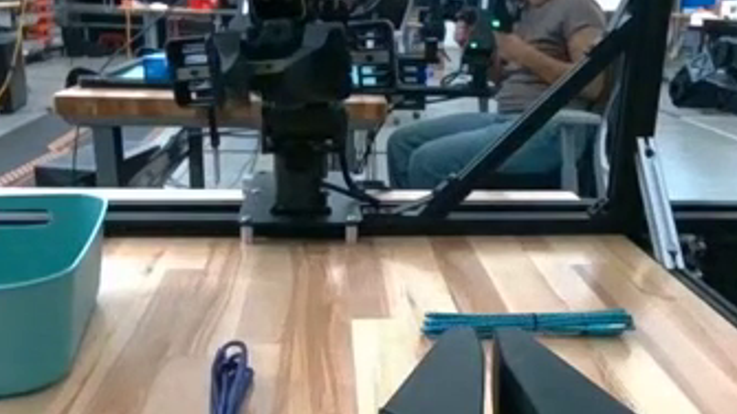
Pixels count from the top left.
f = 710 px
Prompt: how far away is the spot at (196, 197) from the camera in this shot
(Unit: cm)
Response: 83.7cm

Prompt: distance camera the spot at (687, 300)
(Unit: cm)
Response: 60.1cm

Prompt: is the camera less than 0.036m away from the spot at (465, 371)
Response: no

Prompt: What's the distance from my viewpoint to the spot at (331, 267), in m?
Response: 0.672m

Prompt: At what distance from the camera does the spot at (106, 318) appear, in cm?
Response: 56.7cm

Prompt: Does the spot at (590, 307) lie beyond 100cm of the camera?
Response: no

